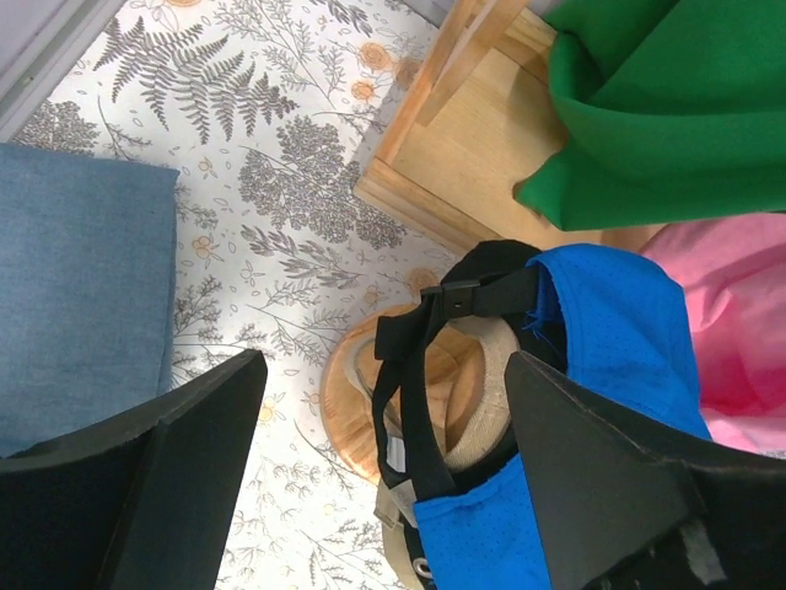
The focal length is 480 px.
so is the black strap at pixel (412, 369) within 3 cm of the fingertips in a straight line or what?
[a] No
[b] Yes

[a]

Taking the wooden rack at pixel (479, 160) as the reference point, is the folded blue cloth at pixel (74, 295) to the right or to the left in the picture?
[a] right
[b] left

[b]

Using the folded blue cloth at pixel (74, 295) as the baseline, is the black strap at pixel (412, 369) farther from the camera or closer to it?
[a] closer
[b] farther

[a]

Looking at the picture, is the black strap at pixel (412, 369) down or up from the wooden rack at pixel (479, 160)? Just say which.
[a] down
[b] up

[a]

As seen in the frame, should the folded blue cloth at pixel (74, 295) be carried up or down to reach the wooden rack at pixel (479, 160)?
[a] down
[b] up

[b]

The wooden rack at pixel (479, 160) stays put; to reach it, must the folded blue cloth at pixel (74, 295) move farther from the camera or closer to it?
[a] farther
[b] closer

[a]

